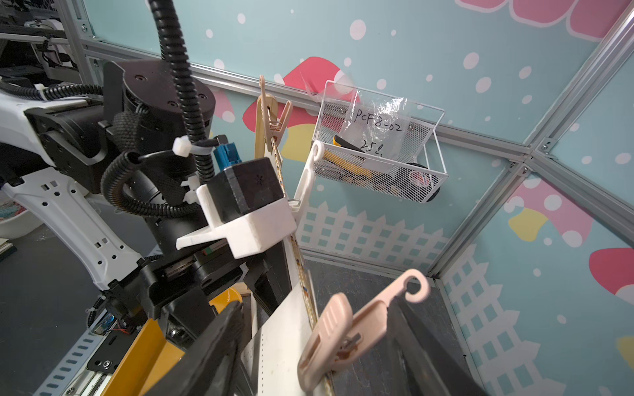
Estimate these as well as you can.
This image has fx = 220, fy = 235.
Operator: Looking at this photo, what's the depth of pixel [291, 85]?
Options: 4.7 cm | 22.4 cm | 10.2 cm | 49.2 cm
Robot: 49.2 cm
Operator: Compare the depth of pixel [526, 242] and pixel [571, 305]. Which is farther?
Options: pixel [526, 242] | pixel [571, 305]
Robot: pixel [526, 242]
Operator: Which object, pixel [129, 130] or pixel [514, 221], has more distance to the camera?
Options: pixel [514, 221] | pixel [129, 130]
Robot: pixel [514, 221]
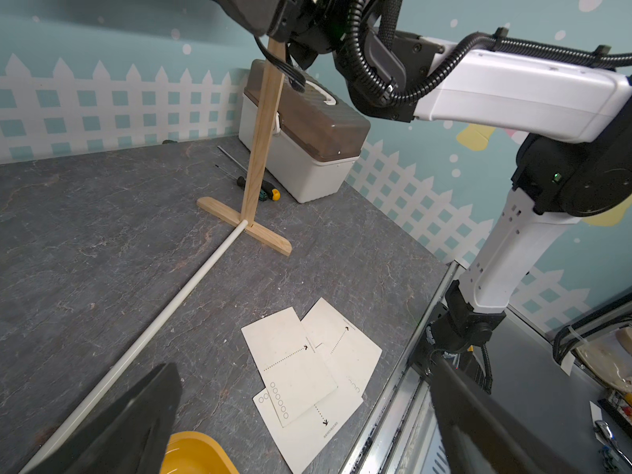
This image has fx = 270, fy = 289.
Operator: Looking at this photo, what's the depth of pixel [198, 19]?
Options: 101.4 cm | 57.6 cm
Robot: 57.6 cm
Operator: Compare the depth of pixel [299, 320] and pixel [8, 400]. Which is farther?
Options: pixel [8, 400] | pixel [299, 320]
Robot: pixel [299, 320]
Operator: Which object, pixel [189, 323] or pixel [256, 240], has more distance to the camera?
Options: pixel [189, 323] | pixel [256, 240]
Robot: pixel [256, 240]
